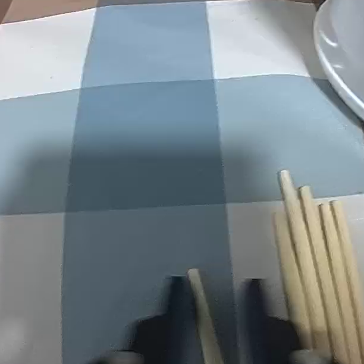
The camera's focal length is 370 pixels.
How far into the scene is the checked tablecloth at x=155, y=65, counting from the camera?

The camera is 171 millimeters from the checked tablecloth at x=155, y=65.

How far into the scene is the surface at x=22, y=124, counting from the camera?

The camera is 161 millimeters from the surface at x=22, y=124.

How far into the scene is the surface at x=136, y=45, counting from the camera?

The camera is 178 millimeters from the surface at x=136, y=45.

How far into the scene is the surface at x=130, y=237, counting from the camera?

The camera is 135 millimeters from the surface at x=130, y=237.

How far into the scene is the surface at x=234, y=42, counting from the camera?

The camera is 175 millimeters from the surface at x=234, y=42.

